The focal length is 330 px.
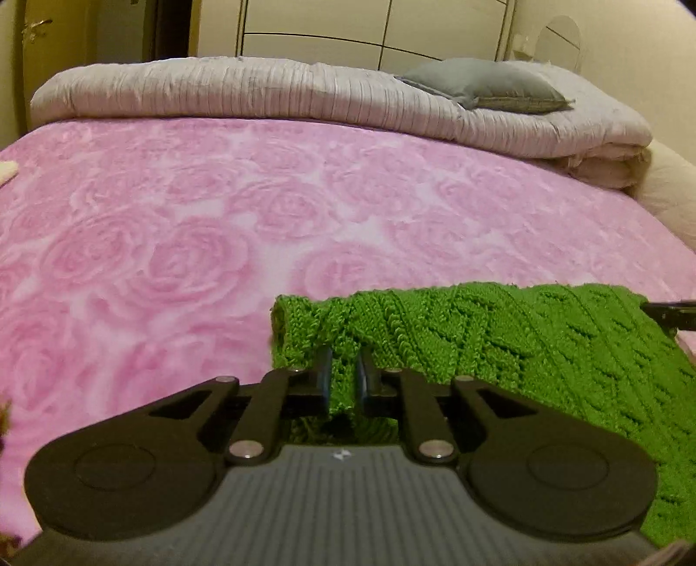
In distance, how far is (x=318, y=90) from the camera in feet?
1.914

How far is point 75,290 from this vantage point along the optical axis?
0.182 metres

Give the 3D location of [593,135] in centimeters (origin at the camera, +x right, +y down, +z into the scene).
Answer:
(74.5, -41.5, 66.4)

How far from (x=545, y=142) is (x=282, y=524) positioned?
94.1cm

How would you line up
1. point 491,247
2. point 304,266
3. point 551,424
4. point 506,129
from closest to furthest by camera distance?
point 551,424
point 304,266
point 491,247
point 506,129

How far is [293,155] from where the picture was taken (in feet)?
1.494

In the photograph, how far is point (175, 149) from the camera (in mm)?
435

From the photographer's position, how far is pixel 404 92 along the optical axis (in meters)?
0.629

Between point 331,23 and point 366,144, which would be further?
point 331,23

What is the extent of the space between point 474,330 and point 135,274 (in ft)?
0.775

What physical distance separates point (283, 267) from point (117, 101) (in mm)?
669

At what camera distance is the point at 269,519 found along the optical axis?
0.133ft

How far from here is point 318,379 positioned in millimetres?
101

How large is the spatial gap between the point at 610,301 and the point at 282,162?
1.400ft

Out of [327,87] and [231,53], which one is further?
[231,53]

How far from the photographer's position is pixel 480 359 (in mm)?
151

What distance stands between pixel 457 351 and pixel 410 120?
0.621 meters

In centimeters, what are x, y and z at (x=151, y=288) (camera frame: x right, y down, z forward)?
(-13.5, 0.9, 20.3)

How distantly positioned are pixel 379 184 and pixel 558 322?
30.0 centimetres

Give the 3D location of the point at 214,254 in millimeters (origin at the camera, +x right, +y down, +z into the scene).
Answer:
(-102, -18, 247)

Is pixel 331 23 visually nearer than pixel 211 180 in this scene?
No

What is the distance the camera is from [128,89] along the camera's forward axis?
1.692ft

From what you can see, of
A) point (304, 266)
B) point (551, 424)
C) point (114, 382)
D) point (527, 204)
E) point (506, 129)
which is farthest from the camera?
point (506, 129)
